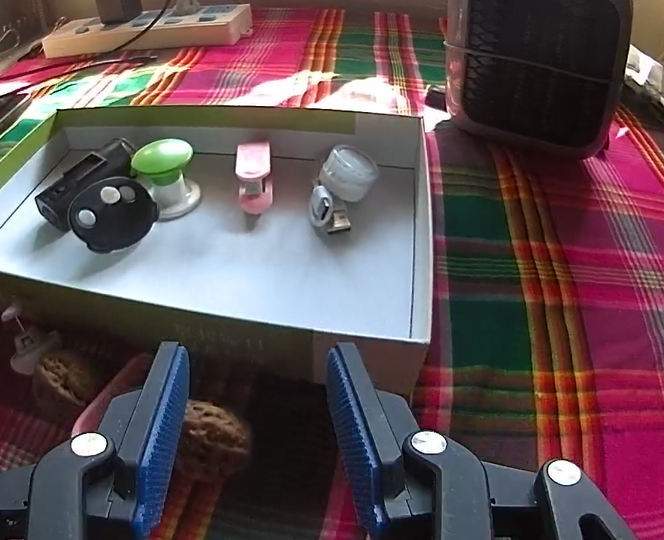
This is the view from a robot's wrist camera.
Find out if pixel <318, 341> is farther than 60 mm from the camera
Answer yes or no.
yes
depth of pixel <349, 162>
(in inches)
9.0 in
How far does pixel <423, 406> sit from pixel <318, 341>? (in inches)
2.0 in
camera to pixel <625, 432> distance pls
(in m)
0.155 m
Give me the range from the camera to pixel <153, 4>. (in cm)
53.7 cm
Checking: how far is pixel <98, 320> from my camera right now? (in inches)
6.5 in
